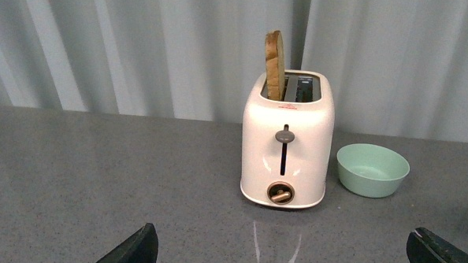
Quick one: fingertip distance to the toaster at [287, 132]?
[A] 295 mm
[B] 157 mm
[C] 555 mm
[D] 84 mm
[A]
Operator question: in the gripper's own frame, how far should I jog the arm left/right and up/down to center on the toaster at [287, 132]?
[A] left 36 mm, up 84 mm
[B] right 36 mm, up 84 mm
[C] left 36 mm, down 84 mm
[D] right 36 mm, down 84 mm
[D]
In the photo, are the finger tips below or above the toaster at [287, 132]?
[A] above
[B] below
[B]
